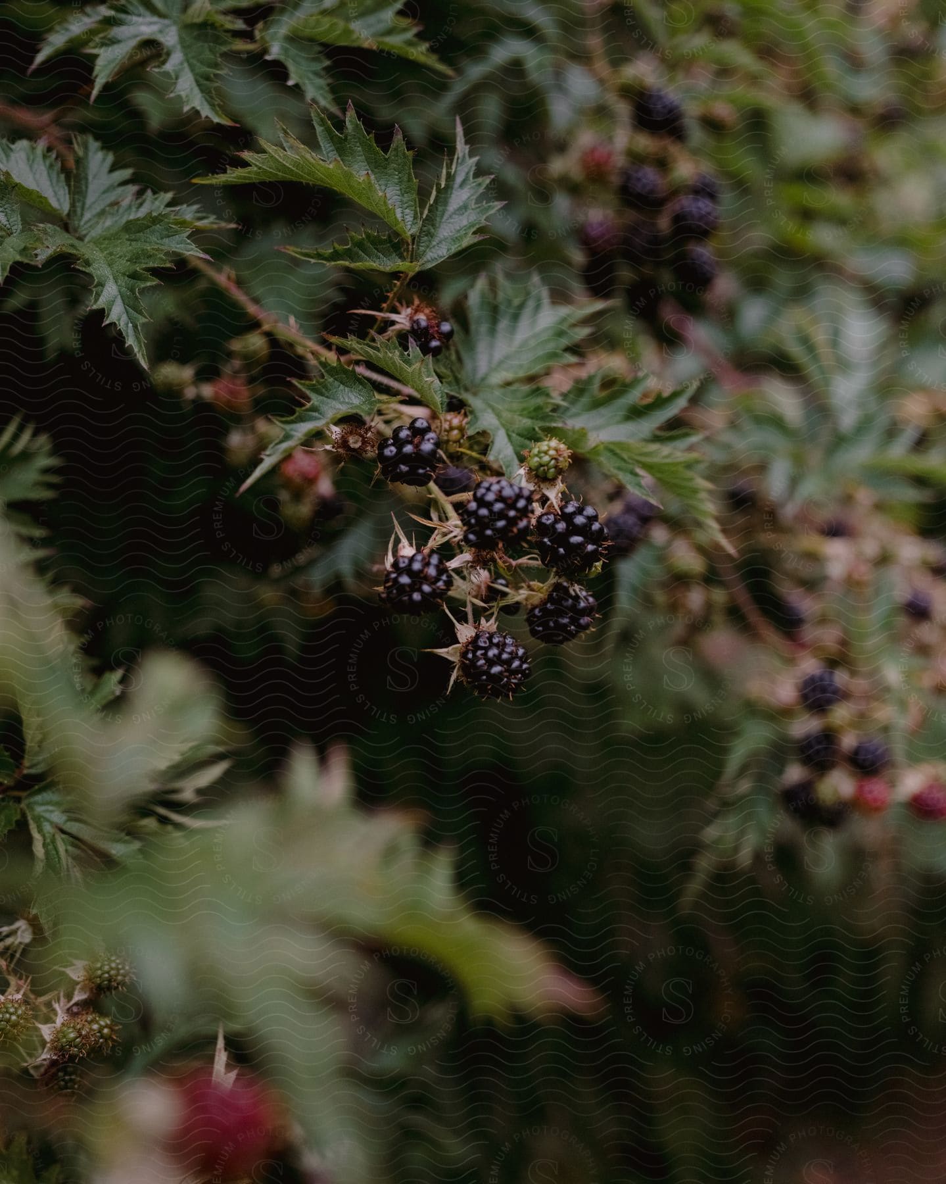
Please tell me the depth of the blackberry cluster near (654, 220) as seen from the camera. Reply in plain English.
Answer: Somewhere near 40.3 cm.
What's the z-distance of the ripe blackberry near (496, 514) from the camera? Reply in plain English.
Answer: Estimated at 25.8 cm.
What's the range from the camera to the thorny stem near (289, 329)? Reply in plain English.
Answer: Roughly 32.3 cm from the viewpoint.
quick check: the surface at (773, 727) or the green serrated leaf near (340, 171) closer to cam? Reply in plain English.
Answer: The green serrated leaf near (340, 171) is the nearer one.
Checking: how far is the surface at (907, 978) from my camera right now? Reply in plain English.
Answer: Somewhere near 52.4 cm.
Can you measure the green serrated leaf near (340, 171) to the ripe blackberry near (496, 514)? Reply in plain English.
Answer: They're about 9.2 cm apart.
